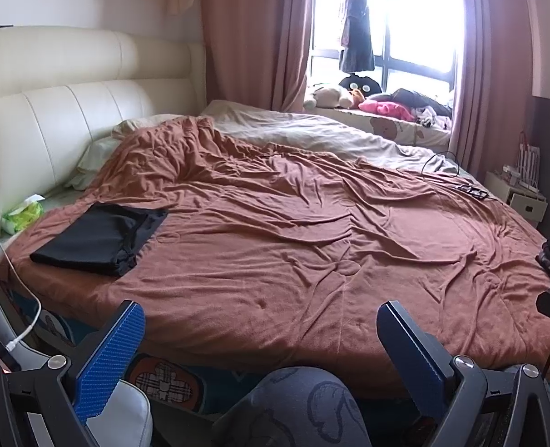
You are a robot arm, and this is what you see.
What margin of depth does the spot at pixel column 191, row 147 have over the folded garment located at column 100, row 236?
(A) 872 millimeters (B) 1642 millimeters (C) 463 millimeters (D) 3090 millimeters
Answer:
(C) 463 millimeters
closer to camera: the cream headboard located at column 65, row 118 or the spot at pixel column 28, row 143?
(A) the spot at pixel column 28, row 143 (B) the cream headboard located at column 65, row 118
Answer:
(A) the spot at pixel column 28, row 143
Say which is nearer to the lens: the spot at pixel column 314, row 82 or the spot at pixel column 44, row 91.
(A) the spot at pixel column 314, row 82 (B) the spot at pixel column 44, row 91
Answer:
(B) the spot at pixel column 44, row 91
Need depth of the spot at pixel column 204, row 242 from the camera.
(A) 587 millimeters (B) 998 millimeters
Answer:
(A) 587 millimeters
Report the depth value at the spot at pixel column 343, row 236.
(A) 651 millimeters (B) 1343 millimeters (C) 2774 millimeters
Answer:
(A) 651 millimeters
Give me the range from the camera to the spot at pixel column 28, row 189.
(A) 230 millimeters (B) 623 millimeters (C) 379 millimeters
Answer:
(B) 623 millimeters
